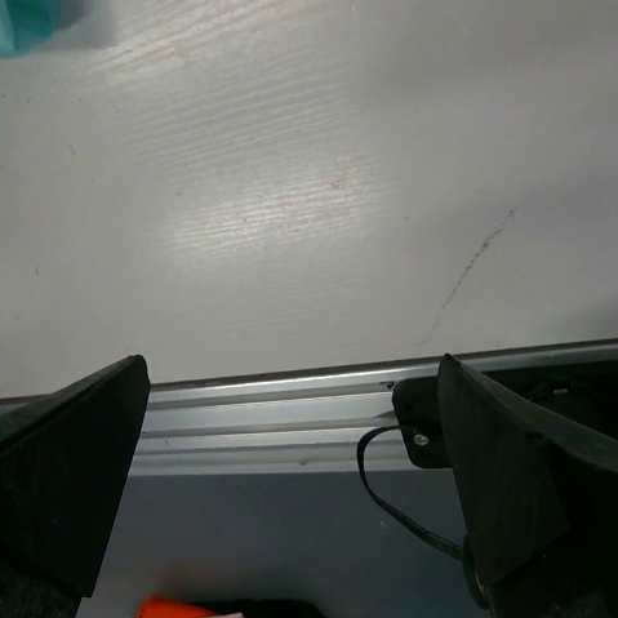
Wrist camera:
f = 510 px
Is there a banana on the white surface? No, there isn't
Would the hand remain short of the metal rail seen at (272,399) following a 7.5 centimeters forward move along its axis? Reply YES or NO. YES
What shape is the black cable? A curved loop
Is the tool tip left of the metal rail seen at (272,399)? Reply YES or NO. NO
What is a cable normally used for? Carrying power or data
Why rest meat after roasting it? To help it keep its juices
